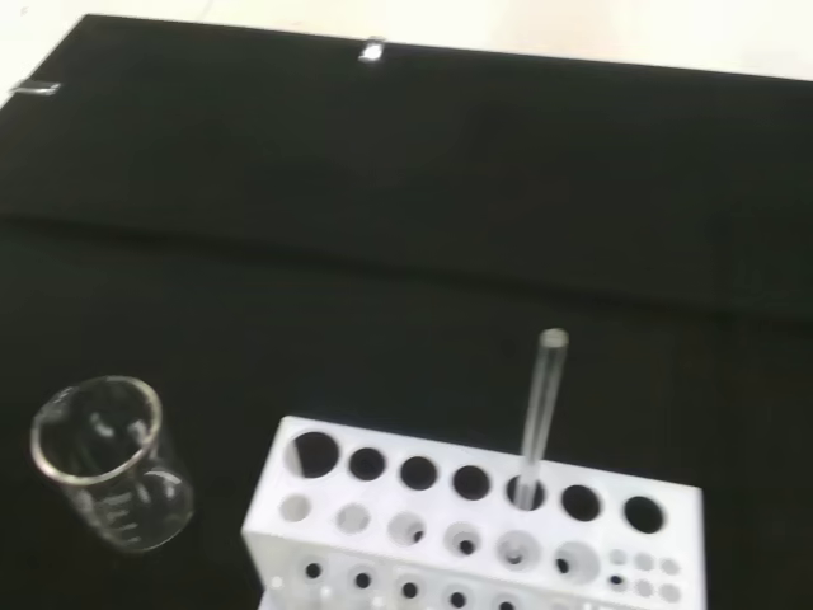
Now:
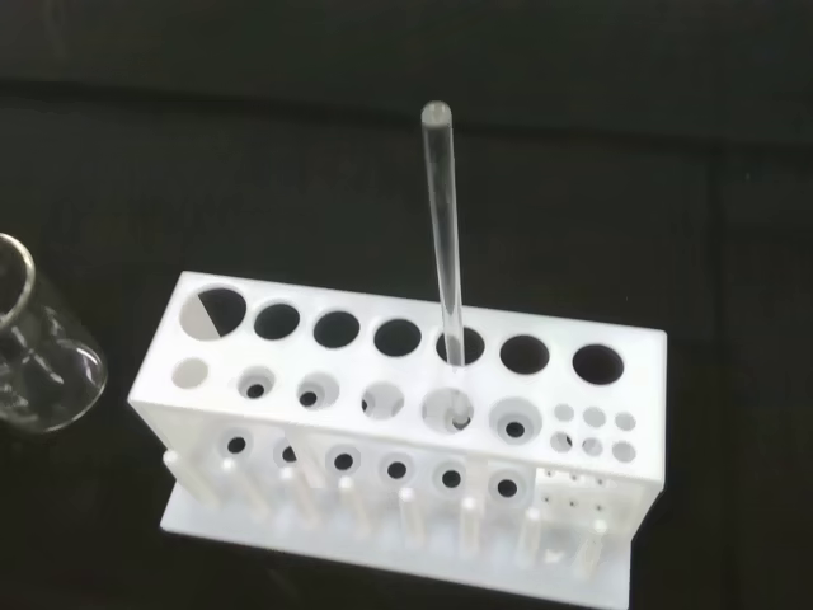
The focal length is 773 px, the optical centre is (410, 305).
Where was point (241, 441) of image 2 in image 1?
[316, 567]
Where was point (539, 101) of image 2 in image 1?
[571, 265]
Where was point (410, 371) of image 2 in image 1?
[485, 514]
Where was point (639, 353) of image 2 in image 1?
[680, 507]
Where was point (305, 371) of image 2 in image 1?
[395, 511]
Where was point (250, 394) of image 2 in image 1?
[347, 529]
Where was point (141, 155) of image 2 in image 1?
[224, 299]
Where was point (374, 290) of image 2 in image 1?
[431, 430]
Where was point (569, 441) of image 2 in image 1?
[623, 582]
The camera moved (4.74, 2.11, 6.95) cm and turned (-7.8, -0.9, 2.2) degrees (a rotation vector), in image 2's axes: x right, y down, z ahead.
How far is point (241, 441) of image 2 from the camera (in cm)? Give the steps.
Same point in image 1: (316, 567)
Lens distortion: small
Corrected for the turn = (316, 567) rotated by (7.8, 0.9, -2.2) degrees = (339, 457)
Parallax in x = 339 - 241 = 98 px
Pixels from centre = 339 - 410 = -71 px
Depth = (focal length * move right - pixels from centre * move ahead) / parallax = (773 * 4.74 - (-71) * 6.95) / 98 = (3664.02 - (-493.45)) / 98 = 4157.47 / 98 = 42.4 cm
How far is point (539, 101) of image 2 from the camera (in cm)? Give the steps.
Same point in image 1: (571, 265)
Lens distortion: small
Corrected for the turn = (571, 265) rotated by (7.8, 0.9, -2.2) degrees = (583, 151)
Parallax in y = 151 - 101 = 50 px
Pixels from centre = 151 - 305 = -154 px
Depth = (focal length * move down - pixels from centre * move ahead) / parallax = (773 * 2.11 - (-154) * 6.95) / 50 = (1631.03 - (-1070.3)) / 50 = 2701.33 / 50 = 54.0 cm
